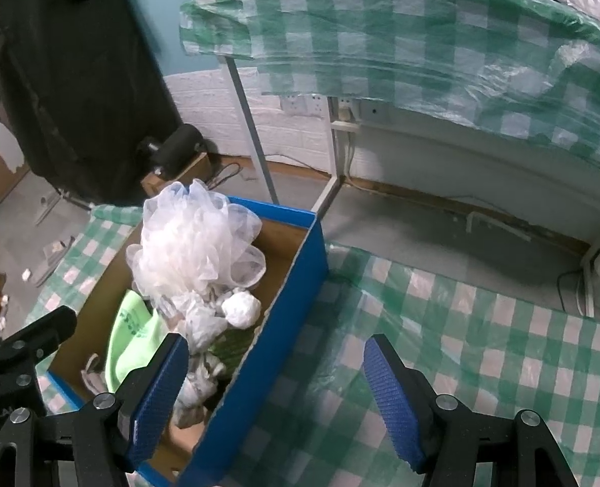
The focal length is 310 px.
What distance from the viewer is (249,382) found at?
0.260m

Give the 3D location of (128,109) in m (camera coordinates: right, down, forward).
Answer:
(-0.600, -0.492, 0.922)

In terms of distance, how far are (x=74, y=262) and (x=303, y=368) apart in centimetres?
50.0

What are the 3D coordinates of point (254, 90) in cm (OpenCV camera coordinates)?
(-13.9, -49.2, 91.3)

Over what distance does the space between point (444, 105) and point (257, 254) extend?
27.8 cm

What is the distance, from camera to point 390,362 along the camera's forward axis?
0.096 metres

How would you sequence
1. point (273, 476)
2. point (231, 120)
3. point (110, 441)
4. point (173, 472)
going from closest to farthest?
point (110, 441)
point (173, 472)
point (273, 476)
point (231, 120)

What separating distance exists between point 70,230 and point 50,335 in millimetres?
1456

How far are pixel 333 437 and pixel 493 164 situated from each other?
776 millimetres

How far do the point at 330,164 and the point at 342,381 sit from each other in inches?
32.47

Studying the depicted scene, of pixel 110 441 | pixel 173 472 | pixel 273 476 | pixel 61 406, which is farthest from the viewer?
pixel 61 406

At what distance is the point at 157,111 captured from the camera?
104.2cm

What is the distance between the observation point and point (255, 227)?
32.6 centimetres

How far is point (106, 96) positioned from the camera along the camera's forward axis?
81.9cm

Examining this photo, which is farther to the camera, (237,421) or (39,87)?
(39,87)

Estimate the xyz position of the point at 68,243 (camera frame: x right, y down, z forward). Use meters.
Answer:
(-1.007, -0.013, 1.098)

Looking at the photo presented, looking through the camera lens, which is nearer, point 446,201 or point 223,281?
point 223,281

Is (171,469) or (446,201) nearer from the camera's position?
(171,469)

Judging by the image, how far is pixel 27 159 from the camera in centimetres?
81.3

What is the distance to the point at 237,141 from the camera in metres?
1.139

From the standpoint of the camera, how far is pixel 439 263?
81.7cm

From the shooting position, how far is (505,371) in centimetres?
29.1

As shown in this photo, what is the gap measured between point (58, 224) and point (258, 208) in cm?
148.7
